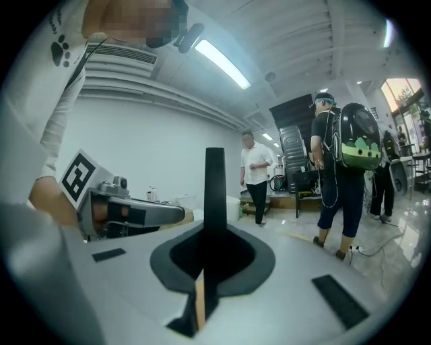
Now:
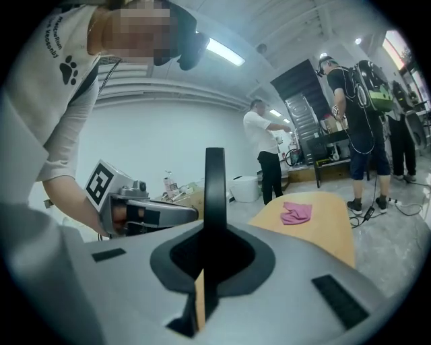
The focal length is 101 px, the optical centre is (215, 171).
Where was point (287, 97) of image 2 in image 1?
[283, 126]
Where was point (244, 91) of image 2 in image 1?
[243, 112]
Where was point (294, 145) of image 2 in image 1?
[280, 169]
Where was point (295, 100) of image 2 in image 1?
[289, 130]
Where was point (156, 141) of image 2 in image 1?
[145, 149]
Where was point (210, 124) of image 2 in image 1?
[203, 139]
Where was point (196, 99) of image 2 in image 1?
[194, 111]
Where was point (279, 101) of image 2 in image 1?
[274, 127]
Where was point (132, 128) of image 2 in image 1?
[123, 129]
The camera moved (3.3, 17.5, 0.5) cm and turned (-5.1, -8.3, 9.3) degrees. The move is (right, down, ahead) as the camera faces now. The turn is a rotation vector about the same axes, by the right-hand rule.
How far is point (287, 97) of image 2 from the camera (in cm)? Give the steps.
In image 1: (283, 126)
Lens distortion: too large to triangulate
Depth by eye ≈ 226.6 cm
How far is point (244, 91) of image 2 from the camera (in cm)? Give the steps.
In image 1: (243, 112)
Lens distortion: too large to triangulate
Depth by eye ≈ 248.6 cm
